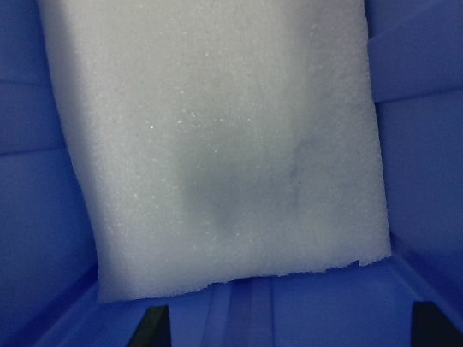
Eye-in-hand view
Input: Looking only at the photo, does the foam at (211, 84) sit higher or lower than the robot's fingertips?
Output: higher
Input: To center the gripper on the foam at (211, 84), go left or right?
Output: left
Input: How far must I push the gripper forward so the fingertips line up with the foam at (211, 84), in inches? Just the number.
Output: 2.4
